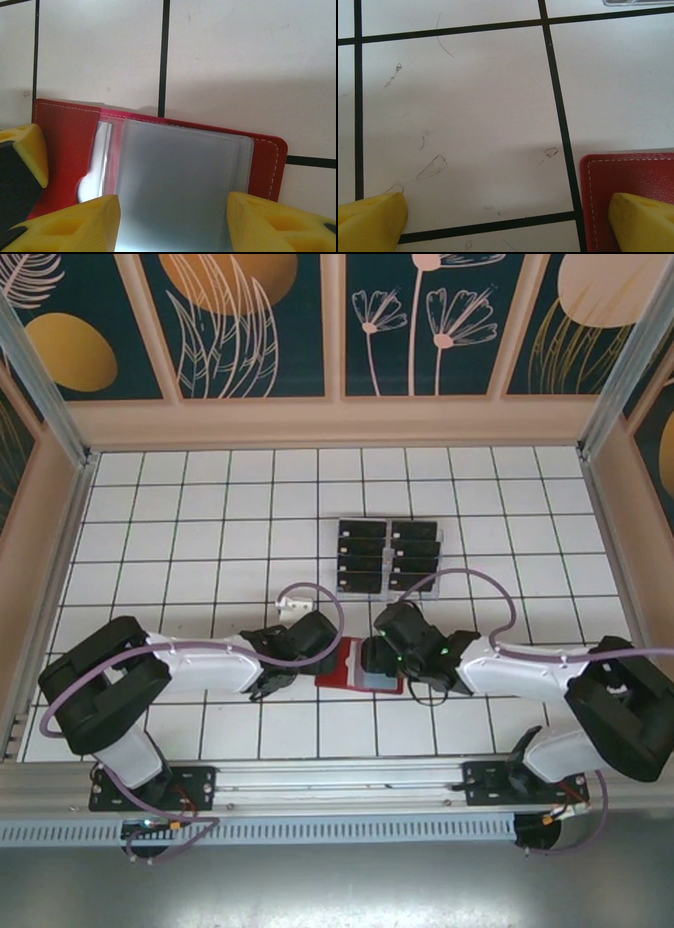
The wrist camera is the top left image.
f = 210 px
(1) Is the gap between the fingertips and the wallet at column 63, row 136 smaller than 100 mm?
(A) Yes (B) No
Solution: (A) Yes
